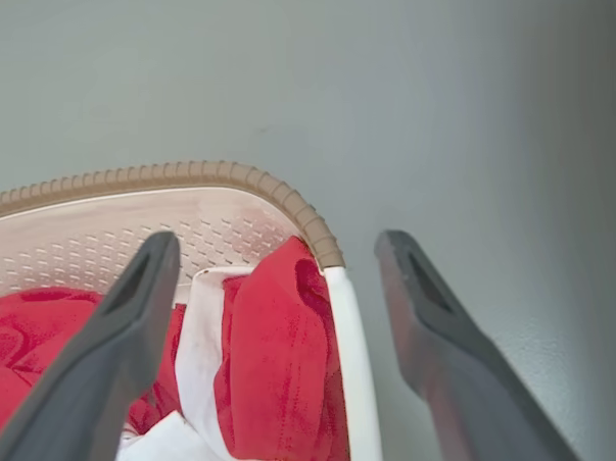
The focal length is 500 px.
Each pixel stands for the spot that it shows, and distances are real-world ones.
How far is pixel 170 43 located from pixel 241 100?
9.9cm

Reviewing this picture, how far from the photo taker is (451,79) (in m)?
0.343

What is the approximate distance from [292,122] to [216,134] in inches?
2.43

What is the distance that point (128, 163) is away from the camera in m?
0.393

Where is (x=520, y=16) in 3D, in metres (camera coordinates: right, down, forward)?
(0.142, -0.144, 0.342)

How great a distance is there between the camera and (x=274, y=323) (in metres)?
0.228

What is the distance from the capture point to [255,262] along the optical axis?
0.283m

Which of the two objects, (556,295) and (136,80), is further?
(136,80)

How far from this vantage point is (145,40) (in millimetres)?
427

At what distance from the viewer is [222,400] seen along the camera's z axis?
25.5 cm

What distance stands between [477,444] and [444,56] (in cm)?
32.2

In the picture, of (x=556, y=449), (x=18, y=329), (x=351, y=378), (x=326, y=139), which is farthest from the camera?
(x=326, y=139)

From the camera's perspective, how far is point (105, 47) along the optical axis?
17.21 inches

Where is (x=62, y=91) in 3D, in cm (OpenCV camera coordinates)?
(-22.6, -12.9, 43.7)

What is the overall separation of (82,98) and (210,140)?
0.146m

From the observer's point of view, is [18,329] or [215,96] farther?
[215,96]

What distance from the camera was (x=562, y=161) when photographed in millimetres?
309

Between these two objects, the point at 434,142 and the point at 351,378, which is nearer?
the point at 351,378

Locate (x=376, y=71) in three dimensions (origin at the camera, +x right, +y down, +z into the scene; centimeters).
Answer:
(4.9, -11.3, 35.9)

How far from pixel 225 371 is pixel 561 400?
6.87 inches

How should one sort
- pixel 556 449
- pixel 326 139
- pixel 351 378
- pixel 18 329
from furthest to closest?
pixel 326 139
pixel 18 329
pixel 351 378
pixel 556 449

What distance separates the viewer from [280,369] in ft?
0.755

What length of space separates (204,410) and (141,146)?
0.744ft
